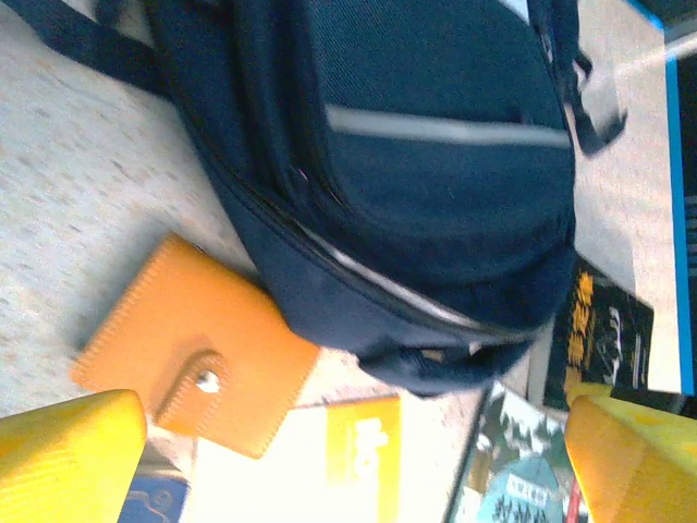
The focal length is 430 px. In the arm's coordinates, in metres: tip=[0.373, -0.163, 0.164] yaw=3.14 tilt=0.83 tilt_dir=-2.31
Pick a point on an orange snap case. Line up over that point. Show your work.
Orange snap case: pixel (191, 343)
Spot straight below the gripper: (189, 357)
Offset right in the picture ≈ 0.001 m
Offset up in the picture ≈ 0.006 m
Picture right, in the arm's axes = (cos(yaw), sin(yaw)) = (cos(3.14), sin(3.14)) = (-1.000, 0.002)
Picture up, in the arm's axes = (-sin(yaw), cos(yaw)) = (-0.002, -1.000)
Move = offset right · picture right + offset up · picture up = 0.001 · (-1.000, 0.002) + 0.006 · (-0.002, -1.000) = (-0.001, -0.006) m
Goal = tip + move = (0.373, -0.163) + (-0.001, -0.006) = (0.372, -0.169) m
Distance to move = √((-0.001)² + (-0.006)²) = 0.006 m
Lined up already (within 0.02 m)? 0.006 < 0.02, so yes
